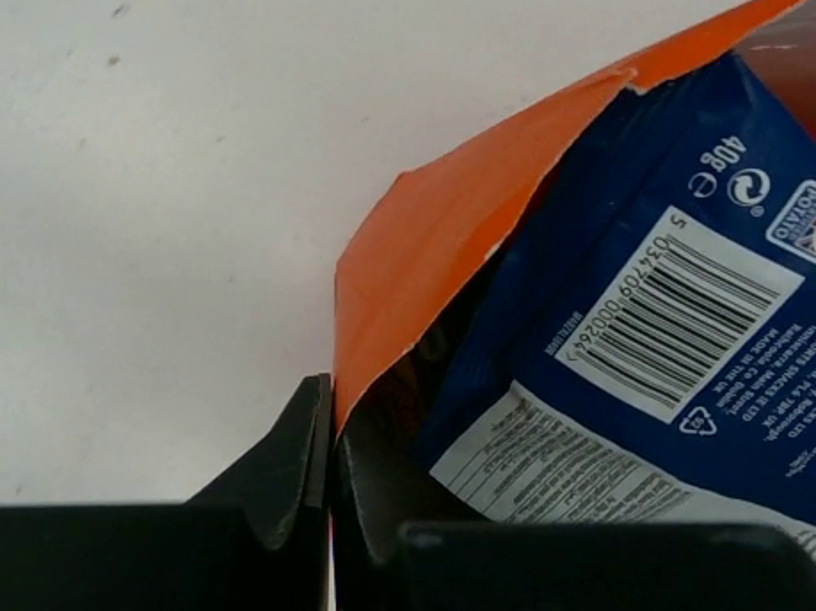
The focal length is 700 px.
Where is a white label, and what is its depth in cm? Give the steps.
Pixel: (690, 295)
Opposite edges: (617, 398), (736, 243)
Span in the image = √((736 − 617)² + (398 − 243)²) = 195 px
Physical span ≈ 3.9 cm
Distance from the camera = focal length × physical span ÷ span in the image = 700 × 3.9 ÷ 195 = 14.0 cm
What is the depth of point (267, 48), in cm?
37.1
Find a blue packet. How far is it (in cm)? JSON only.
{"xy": [674, 350], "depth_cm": 14.0}
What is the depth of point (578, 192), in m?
0.138
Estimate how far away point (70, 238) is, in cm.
36.8
